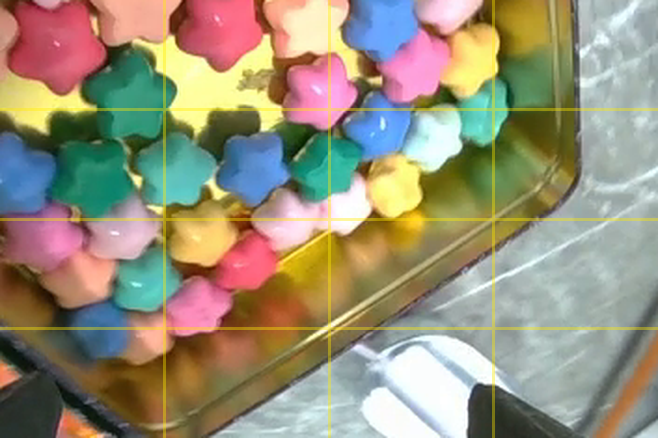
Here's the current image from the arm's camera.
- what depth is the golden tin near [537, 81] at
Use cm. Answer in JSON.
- {"estimate_cm": 23.7}
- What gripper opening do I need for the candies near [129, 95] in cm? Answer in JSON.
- {"estimate_cm": 2.2}
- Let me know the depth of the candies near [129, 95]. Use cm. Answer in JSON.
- {"estimate_cm": 19.0}
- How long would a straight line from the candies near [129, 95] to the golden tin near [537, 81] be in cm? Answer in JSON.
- {"estimate_cm": 13.2}
